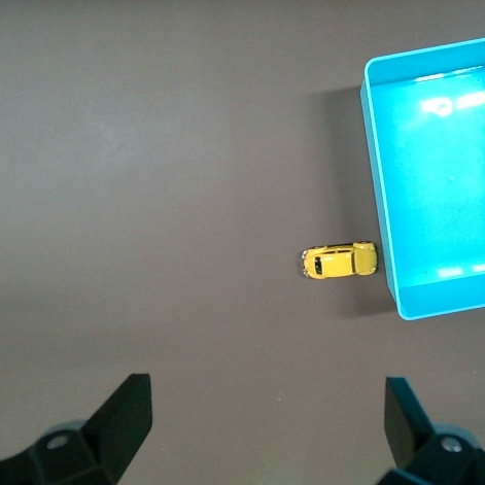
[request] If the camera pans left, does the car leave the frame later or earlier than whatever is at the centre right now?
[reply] earlier
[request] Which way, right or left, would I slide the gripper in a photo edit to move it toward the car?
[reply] right
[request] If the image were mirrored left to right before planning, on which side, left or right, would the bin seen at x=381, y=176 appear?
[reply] left
